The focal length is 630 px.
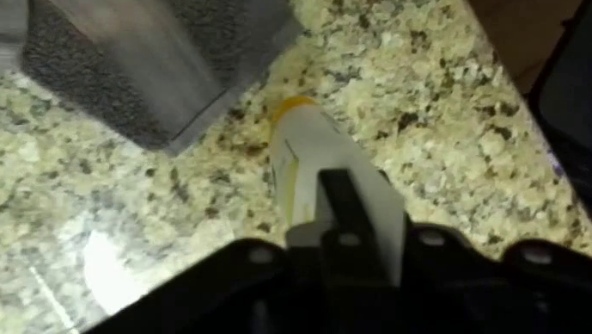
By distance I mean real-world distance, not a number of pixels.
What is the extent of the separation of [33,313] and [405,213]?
0.788 feet

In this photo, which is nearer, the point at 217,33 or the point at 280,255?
the point at 280,255

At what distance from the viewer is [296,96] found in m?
0.317

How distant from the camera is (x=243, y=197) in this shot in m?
0.329

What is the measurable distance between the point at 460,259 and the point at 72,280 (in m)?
0.243

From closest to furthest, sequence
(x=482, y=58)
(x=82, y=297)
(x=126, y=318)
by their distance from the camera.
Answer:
1. (x=126, y=318)
2. (x=82, y=297)
3. (x=482, y=58)

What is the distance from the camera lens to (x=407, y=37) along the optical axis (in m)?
0.339

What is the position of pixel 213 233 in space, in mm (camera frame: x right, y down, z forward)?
(-43, 35, 327)

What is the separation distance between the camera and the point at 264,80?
327 millimetres

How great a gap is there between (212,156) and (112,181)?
0.173 feet

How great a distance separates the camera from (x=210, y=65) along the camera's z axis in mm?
307

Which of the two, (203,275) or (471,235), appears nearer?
(203,275)

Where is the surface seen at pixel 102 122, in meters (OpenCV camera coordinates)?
(-0.094, -0.021, 0.298)

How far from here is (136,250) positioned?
1.051ft

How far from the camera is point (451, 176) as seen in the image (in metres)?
0.350

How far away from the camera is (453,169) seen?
1.147ft

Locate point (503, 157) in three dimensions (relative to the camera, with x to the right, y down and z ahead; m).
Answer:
(0.112, -0.006, 0.354)

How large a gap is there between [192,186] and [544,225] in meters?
0.194

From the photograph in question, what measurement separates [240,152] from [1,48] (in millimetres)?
127

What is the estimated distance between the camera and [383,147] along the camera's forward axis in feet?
1.120

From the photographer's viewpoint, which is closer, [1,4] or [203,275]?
[203,275]

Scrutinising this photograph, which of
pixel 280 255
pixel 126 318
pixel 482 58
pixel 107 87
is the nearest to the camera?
pixel 126 318

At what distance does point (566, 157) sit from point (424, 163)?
258 millimetres
